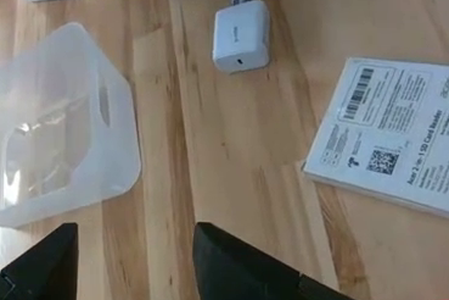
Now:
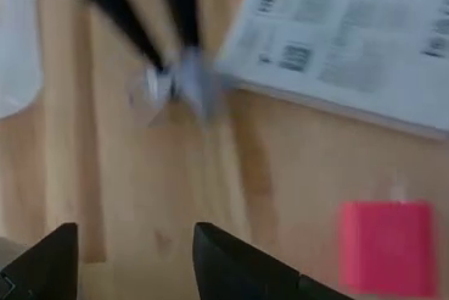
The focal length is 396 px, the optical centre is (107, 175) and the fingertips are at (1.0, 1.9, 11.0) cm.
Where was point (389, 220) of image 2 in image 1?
out of view
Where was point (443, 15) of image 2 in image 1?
out of view
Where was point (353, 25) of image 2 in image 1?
[439, 133]
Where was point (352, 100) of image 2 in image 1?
[442, 203]
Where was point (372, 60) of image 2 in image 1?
out of view
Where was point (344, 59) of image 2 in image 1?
[433, 165]
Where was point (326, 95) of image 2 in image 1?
[416, 198]
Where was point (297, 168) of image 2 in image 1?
[391, 261]
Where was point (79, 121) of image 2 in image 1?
[176, 205]
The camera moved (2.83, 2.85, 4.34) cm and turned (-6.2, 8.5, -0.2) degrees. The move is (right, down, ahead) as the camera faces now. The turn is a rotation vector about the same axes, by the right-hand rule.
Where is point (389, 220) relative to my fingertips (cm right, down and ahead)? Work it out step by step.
In image 1: out of view, so can't triangulate
Estimated depth: about 16.2 cm
Right of the camera: about 11.7 cm
Down from the camera: about 1.9 cm
From the fingertips = (right, down, depth) - fingertips = (11.7, 1.9, 16.2) - (1.0, 1.9, 11.0) = (10.7, 0.0, 5.2) cm
Between the fingers? no
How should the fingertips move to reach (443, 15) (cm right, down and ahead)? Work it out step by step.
In image 1: out of view, so can't triangulate
Estimated depth: about 18.1 cm
Right of the camera: about 15.6 cm
Down from the camera: about -7.4 cm
From the fingertips = (right, down, depth) - fingertips = (15.6, -7.4, 18.1) - (1.0, 1.9, 11.0) = (14.6, -9.3, 7.1) cm
Between the fingers? no
